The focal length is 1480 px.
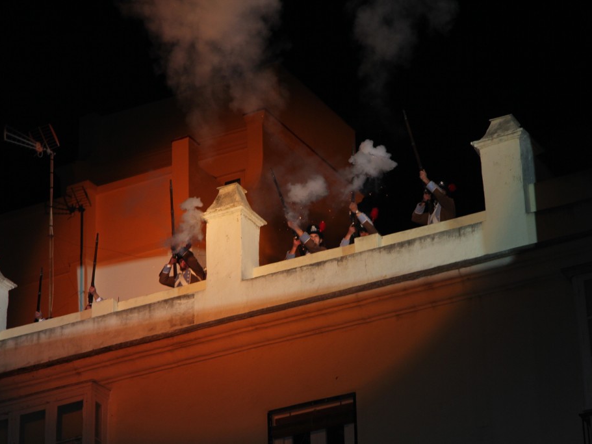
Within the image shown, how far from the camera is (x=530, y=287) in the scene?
1880 centimetres

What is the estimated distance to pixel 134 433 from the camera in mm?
20670

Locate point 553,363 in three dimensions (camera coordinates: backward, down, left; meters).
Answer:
(-18.19, 1.74, -3.16)

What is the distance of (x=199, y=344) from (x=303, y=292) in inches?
64.4

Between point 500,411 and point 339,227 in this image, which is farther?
point 339,227

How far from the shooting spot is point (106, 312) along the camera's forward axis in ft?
71.7

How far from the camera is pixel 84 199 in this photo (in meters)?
30.7

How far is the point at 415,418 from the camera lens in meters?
18.8

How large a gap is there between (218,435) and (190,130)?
10.9m

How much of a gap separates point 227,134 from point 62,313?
5.01 m

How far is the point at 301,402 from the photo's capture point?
1966 centimetres

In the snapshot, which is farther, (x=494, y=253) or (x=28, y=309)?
(x=28, y=309)

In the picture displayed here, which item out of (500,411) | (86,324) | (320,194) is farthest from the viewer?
(320,194)

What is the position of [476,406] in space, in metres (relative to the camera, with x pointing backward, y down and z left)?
(-18.45, 2.30, -2.25)

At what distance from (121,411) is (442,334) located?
4845mm

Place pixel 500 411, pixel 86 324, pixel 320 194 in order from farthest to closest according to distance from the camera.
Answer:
pixel 320 194, pixel 86 324, pixel 500 411

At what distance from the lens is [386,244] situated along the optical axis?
2022 centimetres

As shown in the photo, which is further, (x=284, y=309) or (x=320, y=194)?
(x=320, y=194)

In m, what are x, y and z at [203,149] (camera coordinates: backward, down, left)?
(-29.62, -1.44, 1.86)

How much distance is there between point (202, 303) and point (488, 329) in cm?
440

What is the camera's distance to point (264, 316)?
66.3 ft

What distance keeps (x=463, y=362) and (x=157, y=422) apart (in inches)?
178

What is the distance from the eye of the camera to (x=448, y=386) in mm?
18751
